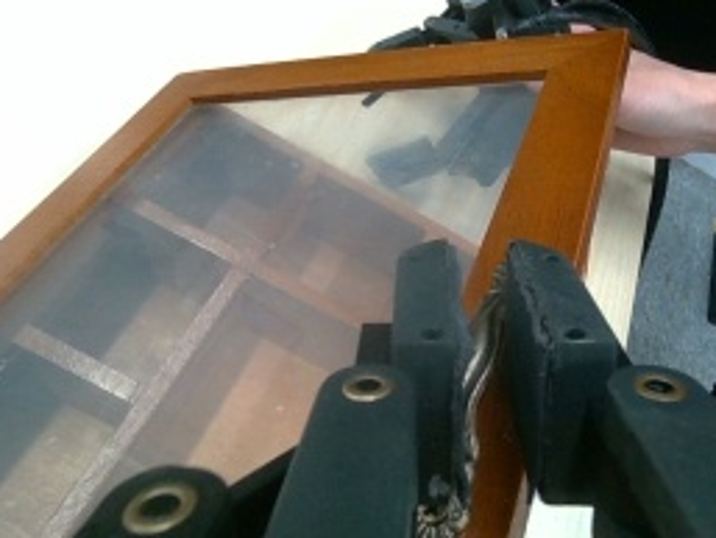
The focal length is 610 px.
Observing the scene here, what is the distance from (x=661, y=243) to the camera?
4.775ft

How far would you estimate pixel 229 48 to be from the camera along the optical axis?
38.5 cm

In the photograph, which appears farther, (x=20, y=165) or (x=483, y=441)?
(x=20, y=165)

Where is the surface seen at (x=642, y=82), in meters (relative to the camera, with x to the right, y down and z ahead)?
(0.158, -0.104, 0.318)

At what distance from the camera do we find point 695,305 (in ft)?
4.533

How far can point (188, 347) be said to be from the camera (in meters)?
0.199

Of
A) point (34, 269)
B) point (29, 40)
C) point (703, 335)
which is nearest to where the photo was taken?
point (34, 269)

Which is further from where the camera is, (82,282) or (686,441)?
(82,282)

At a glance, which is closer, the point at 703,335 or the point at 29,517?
the point at 29,517

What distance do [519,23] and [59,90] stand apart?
241mm

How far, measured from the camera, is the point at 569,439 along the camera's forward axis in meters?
0.078

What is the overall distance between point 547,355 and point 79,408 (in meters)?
0.164

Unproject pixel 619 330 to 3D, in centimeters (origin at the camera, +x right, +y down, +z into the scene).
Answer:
(16.1, 3.8, 35.8)

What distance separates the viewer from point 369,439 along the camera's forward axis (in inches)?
2.54

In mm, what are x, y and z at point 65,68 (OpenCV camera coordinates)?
(-158, -109, 342)

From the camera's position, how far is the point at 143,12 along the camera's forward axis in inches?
14.94

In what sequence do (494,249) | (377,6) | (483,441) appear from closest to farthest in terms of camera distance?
(483,441)
(494,249)
(377,6)

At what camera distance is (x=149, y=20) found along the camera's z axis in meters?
0.377

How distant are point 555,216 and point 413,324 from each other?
9.0 cm

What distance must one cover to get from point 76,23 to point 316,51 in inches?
5.53

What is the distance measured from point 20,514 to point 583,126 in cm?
19.5

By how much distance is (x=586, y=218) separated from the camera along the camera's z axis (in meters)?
0.152

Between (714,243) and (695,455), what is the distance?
1722mm
